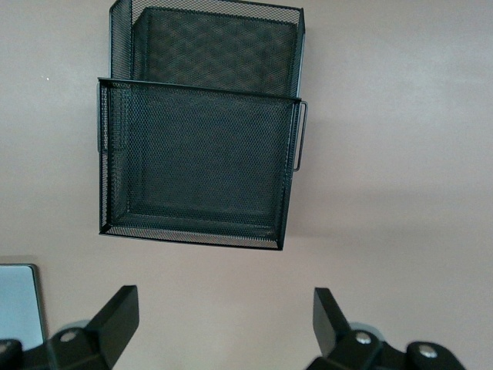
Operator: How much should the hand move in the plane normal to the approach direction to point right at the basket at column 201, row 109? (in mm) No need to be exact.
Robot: To face the basket at column 201, row 109 head-on, the hand should translate 49mm left and 133mm up.
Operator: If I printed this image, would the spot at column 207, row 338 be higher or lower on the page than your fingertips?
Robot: In the image, the spot at column 207, row 338 appears lower than the fingertips.
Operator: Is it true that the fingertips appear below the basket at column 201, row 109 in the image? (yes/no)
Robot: Yes.
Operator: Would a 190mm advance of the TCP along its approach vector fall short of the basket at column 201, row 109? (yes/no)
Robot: Yes.
